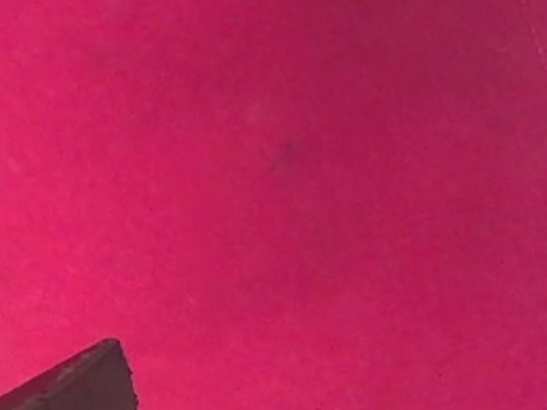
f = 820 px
Point (251, 156) appears at a camera distance of 210 millimetres.
When point (529, 165) and point (47, 158) are compared by camera distance, the farther is point (47, 158).
The nearer to the camera, of point (320, 244) and point (11, 400), is point (11, 400).
In camera coordinates, point (472, 207) has a depth of 197 millimetres.
Measured from the camera, point (282, 202) is 212 millimetres away.
